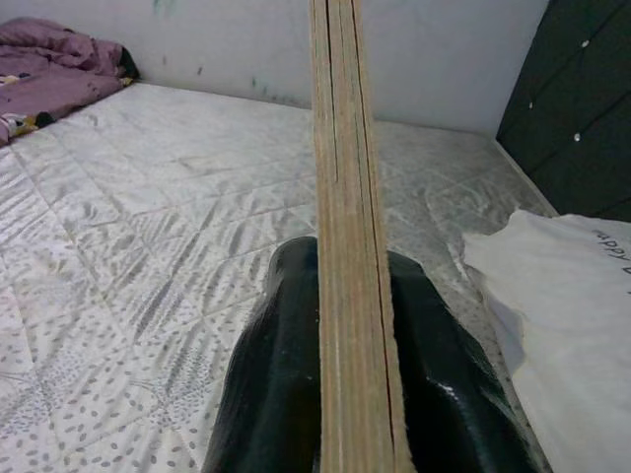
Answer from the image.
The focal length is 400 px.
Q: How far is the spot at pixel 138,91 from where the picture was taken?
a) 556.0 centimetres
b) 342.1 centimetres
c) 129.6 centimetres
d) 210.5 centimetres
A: c
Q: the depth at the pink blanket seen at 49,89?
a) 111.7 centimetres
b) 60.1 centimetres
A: a
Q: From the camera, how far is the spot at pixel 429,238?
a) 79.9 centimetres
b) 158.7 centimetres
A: a
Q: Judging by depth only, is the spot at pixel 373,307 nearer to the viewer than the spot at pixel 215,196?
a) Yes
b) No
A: a
